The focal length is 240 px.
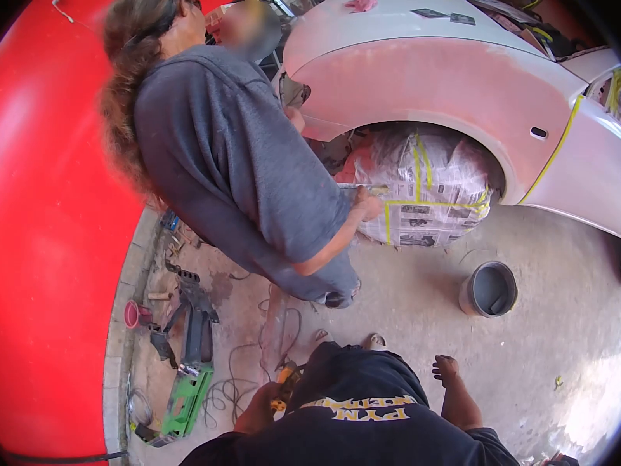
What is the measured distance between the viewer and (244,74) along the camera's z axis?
187 millimetres

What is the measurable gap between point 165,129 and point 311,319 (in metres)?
1.466

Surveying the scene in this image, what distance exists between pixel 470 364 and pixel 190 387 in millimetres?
1895

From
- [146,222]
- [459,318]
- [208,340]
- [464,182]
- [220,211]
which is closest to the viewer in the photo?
[220,211]

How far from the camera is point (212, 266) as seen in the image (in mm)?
1866

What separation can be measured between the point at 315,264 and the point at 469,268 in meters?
1.385

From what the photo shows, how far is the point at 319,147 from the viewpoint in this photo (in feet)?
6.809

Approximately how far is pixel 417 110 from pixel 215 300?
179.2 centimetres

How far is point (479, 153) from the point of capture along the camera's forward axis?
2.561 ft

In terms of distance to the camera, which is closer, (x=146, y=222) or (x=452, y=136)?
(x=452, y=136)

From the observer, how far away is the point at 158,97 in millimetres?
184

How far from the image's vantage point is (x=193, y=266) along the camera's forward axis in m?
1.892

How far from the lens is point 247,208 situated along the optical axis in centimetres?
28.6

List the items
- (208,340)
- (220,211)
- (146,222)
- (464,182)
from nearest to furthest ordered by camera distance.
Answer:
(220,211), (464,182), (208,340), (146,222)

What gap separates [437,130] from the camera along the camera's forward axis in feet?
2.710

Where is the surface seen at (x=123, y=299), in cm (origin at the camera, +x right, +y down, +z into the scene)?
(-175.3, 60.3, 164.7)

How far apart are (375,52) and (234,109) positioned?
579mm

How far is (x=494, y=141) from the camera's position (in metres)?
0.560

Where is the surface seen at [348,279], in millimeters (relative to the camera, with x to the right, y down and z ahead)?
(104, 125, 634)

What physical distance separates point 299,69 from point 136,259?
2.235 meters

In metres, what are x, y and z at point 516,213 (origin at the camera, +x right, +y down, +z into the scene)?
(1.479, -0.162, 1.220)

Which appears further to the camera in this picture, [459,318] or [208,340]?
[208,340]

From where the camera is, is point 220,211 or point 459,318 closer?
point 220,211
